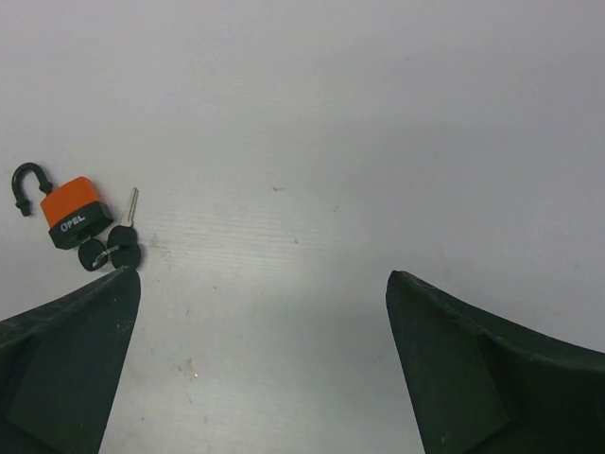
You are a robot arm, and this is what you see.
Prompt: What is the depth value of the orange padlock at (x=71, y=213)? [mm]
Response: About 296 millimeters

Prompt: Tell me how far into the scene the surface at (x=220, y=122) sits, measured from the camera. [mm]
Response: About 324 millimeters

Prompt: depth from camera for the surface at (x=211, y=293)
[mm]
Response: About 310 millimeters

